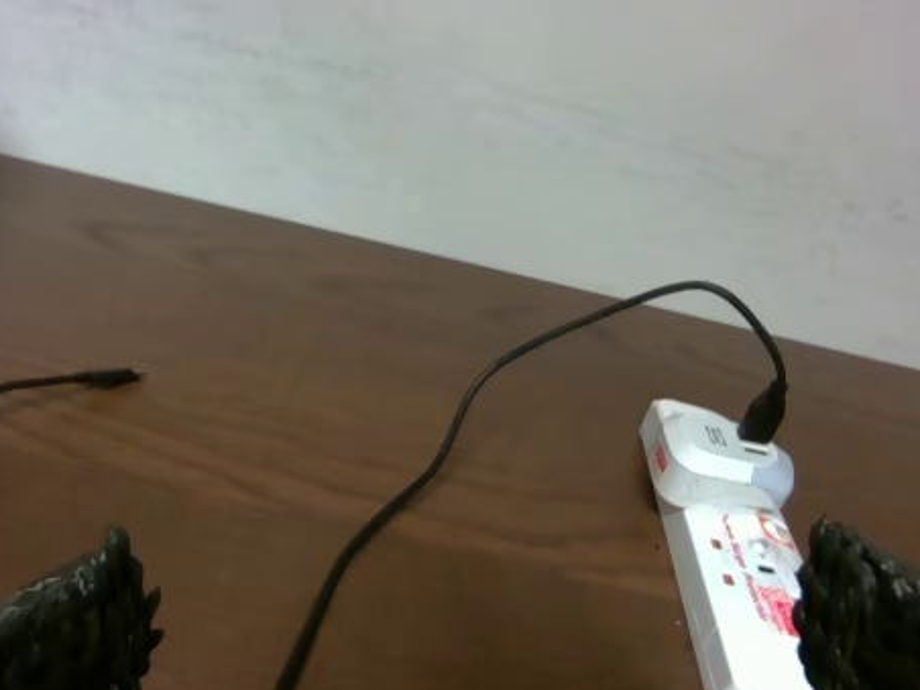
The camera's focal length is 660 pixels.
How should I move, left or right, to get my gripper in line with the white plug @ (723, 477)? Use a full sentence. To grasp the white plug @ (723, 477), the jaws have to slide right.
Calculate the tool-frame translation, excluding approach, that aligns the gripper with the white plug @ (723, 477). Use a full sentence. In gripper coordinates, pointing the fingers straight at the white plug @ (723, 477) calls for a shift of 13.3 cm right and 12.3 cm down.
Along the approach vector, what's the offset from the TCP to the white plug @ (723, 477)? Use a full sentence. Moving straight along its axis, the tool tip reaches the level of the white plug @ (723, 477) after 21.3 cm.
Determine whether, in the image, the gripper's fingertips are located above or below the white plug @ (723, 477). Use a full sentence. The gripper's fingertips appear below the white plug @ (723, 477) in the image.
